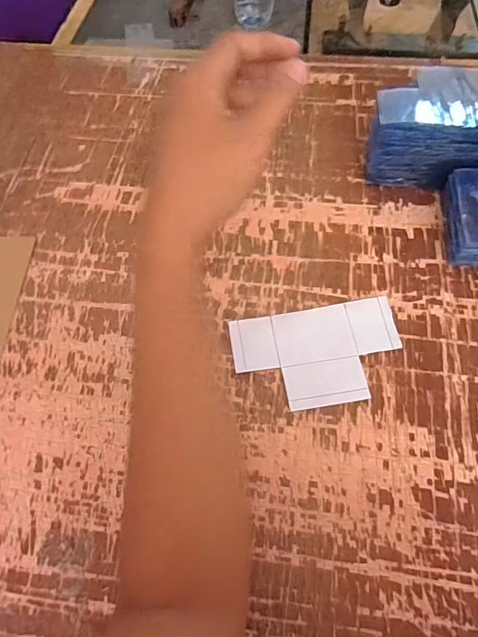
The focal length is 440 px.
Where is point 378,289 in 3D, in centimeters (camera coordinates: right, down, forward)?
(15.6, -3.2, 48.5)

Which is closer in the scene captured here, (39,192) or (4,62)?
(39,192)

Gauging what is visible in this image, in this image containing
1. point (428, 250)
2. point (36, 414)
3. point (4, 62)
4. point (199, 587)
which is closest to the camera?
point (199, 587)

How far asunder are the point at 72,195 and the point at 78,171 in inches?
1.68

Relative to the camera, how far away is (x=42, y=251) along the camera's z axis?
0.529 meters

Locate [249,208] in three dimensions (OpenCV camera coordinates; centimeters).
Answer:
(1.4, -14.0, 55.6)

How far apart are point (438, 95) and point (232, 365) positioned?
389 millimetres

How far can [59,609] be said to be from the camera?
36.4 cm

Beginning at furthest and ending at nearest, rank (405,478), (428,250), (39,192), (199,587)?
(39,192), (428,250), (405,478), (199,587)

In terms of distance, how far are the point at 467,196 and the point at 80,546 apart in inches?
20.83

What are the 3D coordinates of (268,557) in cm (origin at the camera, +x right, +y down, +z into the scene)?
(2.5, 20.4, 37.3)

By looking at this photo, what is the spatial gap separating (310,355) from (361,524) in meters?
0.162

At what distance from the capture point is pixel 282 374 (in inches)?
17.45

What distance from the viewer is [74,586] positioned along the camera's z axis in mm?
371

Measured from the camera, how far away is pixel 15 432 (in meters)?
0.433

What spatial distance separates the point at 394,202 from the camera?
54.2cm

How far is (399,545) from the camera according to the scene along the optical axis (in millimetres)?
370

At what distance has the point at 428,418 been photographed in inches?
16.36

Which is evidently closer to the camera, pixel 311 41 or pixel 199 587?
pixel 199 587

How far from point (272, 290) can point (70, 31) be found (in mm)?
672

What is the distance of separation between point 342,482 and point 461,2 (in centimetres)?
72.6

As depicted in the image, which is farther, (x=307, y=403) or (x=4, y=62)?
(x=4, y=62)

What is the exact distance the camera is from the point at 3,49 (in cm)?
73.5
